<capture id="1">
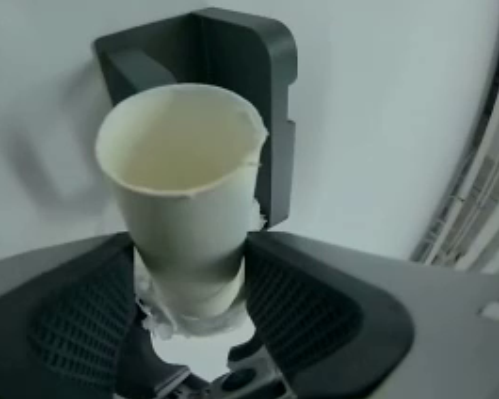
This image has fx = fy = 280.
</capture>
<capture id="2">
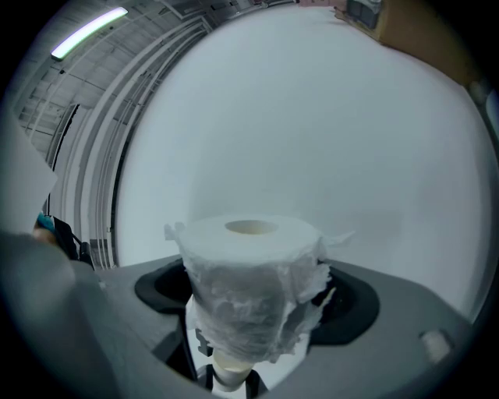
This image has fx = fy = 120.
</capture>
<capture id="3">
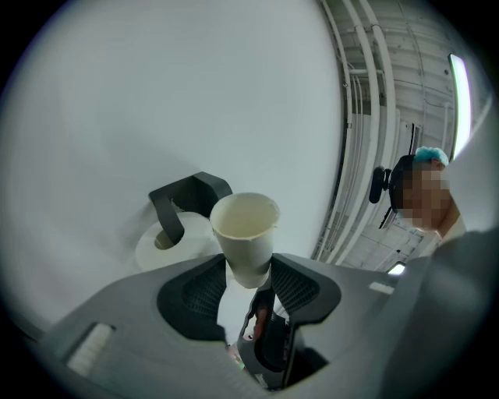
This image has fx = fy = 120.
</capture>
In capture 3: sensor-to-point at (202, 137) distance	194 millimetres.
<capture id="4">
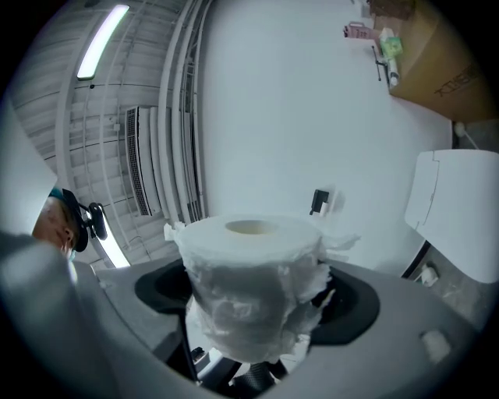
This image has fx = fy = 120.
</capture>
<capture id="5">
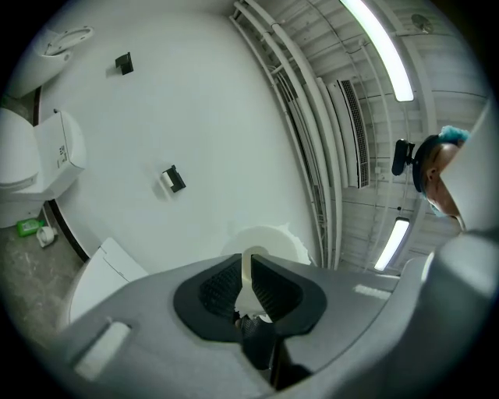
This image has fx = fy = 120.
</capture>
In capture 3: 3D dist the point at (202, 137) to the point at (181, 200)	121 millimetres.
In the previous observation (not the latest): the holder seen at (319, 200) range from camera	838 millimetres.
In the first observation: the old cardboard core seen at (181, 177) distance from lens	95 millimetres.
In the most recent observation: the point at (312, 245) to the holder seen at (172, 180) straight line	2920 millimetres.
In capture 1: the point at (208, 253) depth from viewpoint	91 millimetres.
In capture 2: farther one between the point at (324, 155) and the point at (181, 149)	The point at (181, 149).
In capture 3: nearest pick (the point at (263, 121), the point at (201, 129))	The point at (201, 129).
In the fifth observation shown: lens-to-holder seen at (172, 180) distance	801 millimetres.
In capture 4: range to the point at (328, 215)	861 millimetres.
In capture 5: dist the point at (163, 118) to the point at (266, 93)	1315 millimetres.
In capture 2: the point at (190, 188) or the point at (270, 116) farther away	The point at (190, 188).
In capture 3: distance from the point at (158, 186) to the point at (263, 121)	279 millimetres.
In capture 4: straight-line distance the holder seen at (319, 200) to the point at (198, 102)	2058 millimetres.
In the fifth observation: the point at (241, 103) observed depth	1089 millimetres.
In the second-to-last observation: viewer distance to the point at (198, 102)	1403 millimetres.
